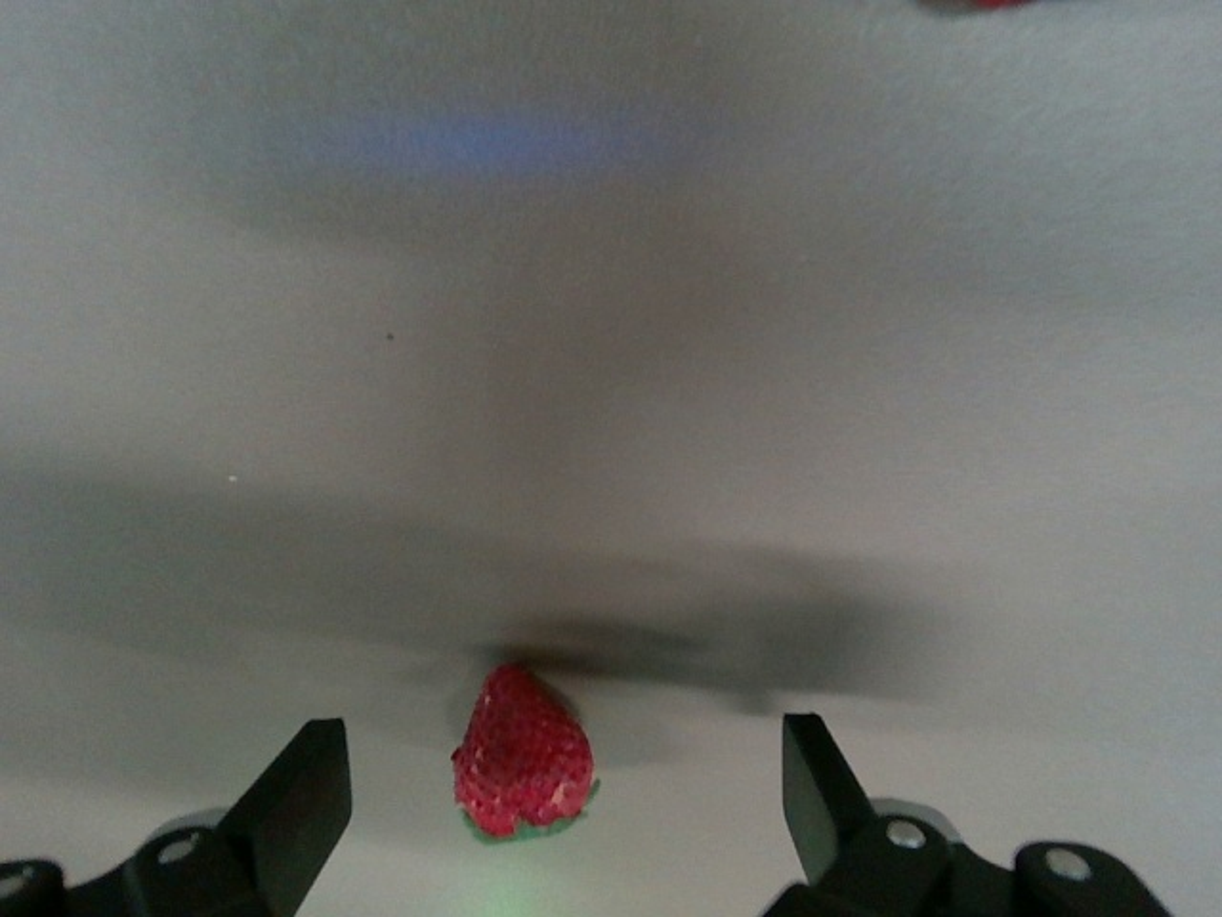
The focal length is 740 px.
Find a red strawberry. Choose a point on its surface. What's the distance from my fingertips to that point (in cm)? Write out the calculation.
Where the fingertips would meet: at (567, 730), depth ~ 16.4 cm
Red strawberry: at (524, 763), depth ~ 16.1 cm
Forward = object depth - fingertip depth = 16.1 - 16.4 = -0.3 cm
Right of the fingertips ~ -0.9 cm
Down from the fingertips ~ 0.6 cm
Straight-line distance = sqrt(forward**2 + right**2 + down**2) = sqrt((-0.3)**2 + (-0.9)**2 + 0.6**2) = 1.1 cm
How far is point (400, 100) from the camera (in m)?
0.107
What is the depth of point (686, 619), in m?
0.157
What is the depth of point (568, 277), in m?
0.119
